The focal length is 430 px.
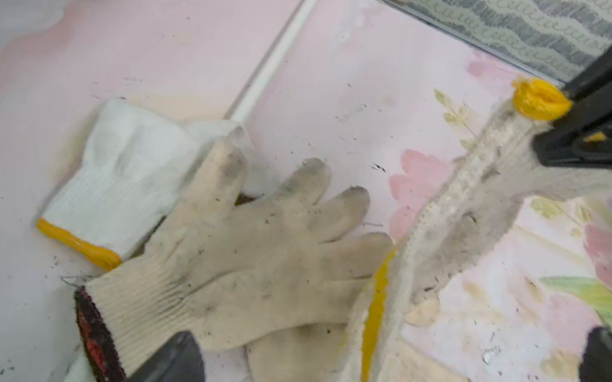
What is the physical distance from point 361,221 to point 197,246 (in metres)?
0.137

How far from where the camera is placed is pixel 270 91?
1.489ft

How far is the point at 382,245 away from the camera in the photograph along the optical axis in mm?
359

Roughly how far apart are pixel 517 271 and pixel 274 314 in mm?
220

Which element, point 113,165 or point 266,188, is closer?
point 113,165

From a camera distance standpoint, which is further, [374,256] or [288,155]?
[288,155]

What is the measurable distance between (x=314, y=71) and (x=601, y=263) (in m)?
0.350

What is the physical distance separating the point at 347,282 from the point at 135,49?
30.5cm

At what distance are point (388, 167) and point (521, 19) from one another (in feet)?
1.120

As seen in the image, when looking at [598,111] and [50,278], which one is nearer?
[598,111]

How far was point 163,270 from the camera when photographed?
1.058 ft

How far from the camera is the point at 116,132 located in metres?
0.367

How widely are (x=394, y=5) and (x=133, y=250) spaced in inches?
17.35

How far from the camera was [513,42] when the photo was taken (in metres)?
0.595

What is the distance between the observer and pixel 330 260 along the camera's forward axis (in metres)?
0.354

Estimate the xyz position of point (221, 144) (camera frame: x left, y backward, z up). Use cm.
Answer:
(6.2, -35.2, 3.6)

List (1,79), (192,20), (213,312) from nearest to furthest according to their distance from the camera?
(213,312) → (1,79) → (192,20)

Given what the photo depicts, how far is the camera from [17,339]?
32.7 cm

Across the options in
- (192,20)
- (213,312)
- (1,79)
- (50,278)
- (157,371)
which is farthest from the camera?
(192,20)

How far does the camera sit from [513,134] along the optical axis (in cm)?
14.8

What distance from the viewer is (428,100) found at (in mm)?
479

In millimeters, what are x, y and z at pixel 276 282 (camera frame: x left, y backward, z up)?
(17, -333, -58)

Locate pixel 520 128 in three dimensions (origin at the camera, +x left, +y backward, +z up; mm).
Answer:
(-78, -146, 21)
